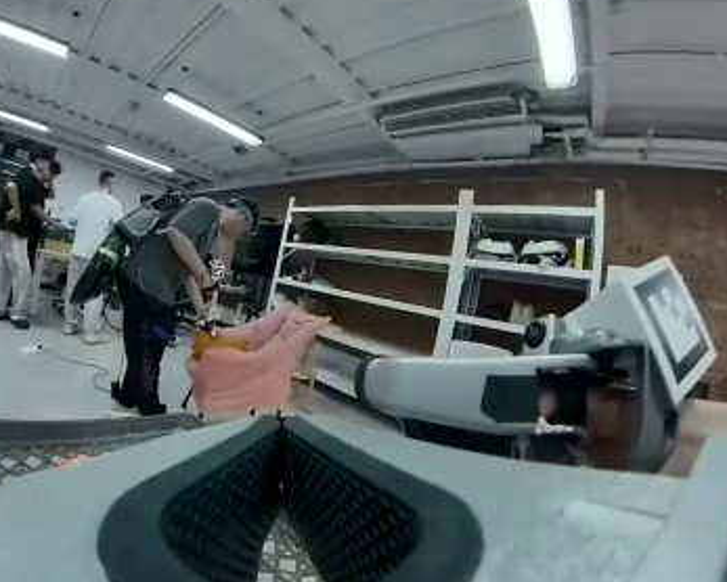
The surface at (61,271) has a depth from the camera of three hundred seventeen centimetres.
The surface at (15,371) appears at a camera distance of one hundred twenty-nine centimetres.
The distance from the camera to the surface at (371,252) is three hundred three centimetres.
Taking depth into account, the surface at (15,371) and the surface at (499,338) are three hundred eighty centimetres apart.
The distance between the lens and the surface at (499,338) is two hundred eighty-three centimetres.
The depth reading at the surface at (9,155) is three hundred thirteen centimetres.
